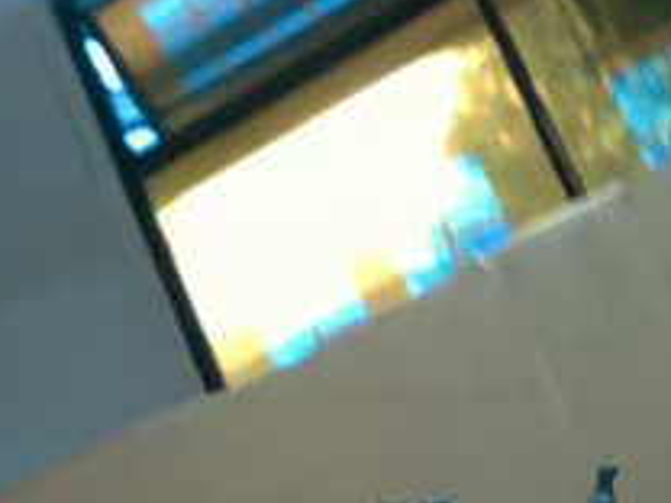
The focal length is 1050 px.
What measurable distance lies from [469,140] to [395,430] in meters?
2.149

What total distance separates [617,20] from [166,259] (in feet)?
5.167

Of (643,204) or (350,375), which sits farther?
(350,375)

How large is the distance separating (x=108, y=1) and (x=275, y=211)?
0.908m

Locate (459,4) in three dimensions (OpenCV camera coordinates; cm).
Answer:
(36.8, -72.4, 301.7)

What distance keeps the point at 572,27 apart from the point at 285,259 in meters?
1.141

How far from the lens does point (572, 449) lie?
0.891 metres

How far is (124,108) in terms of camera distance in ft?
11.656

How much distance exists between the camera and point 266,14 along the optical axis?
10.870ft

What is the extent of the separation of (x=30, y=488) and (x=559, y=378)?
0.596 metres

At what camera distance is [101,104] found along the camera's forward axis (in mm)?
3512

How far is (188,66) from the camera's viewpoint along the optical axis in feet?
11.330

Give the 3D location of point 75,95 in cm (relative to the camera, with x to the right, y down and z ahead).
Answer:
(-79.7, -50.1, 347.4)

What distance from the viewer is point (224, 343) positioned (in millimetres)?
3432

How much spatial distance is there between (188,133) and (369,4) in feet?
2.424

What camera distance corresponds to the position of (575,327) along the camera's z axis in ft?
2.909

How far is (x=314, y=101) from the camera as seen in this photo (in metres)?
3.254

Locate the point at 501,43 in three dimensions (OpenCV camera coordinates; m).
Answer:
(0.483, -0.601, 2.962)

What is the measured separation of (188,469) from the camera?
1082mm
